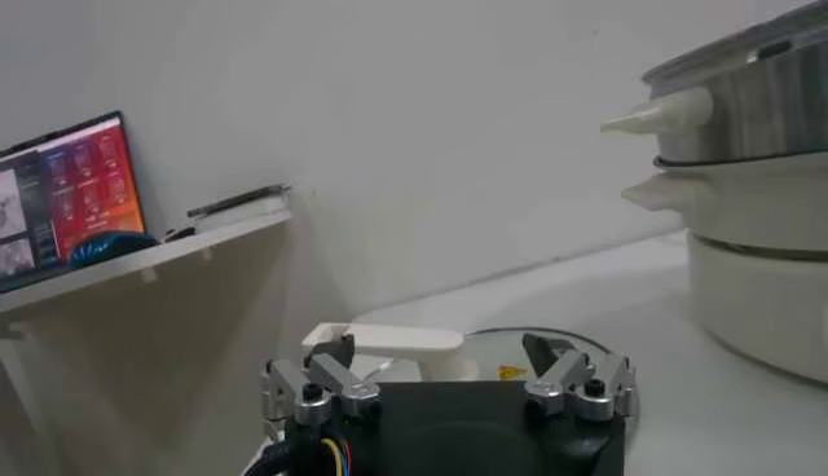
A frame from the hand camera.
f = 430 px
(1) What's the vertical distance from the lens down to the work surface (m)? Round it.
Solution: around 0.21 m
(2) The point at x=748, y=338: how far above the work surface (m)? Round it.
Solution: around 0.03 m
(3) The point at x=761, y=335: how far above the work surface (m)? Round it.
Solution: around 0.04 m
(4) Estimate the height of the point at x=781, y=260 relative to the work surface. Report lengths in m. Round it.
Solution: around 0.09 m
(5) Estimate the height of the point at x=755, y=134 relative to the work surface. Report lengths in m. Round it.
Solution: around 0.17 m
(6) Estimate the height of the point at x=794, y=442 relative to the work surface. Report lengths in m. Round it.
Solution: around 0.00 m
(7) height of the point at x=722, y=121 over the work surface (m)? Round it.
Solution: around 0.18 m
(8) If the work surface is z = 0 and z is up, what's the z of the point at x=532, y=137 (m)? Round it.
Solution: around 0.20 m
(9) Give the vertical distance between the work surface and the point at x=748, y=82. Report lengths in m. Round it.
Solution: around 0.20 m
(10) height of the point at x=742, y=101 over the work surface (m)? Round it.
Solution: around 0.19 m
